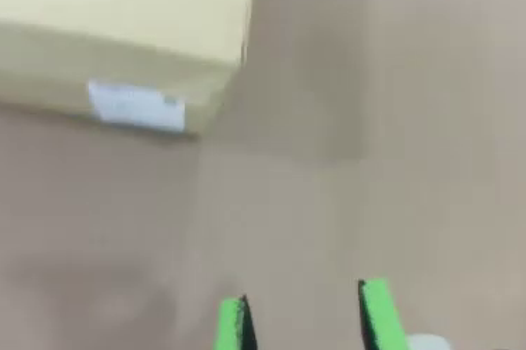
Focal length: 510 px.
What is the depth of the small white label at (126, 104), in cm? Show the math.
Real span ≈ 5.3 cm
Edge pixels: (91, 99), (185, 113)
Span in the image = √((185 - 91)² + (113 - 99)²) = 95 px
Depth = focal length × real span / span in the image = 510 × 5.3 / 95 = 28.5 cm
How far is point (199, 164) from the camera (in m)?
0.328
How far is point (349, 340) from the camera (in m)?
0.328
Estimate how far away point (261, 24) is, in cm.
35.3
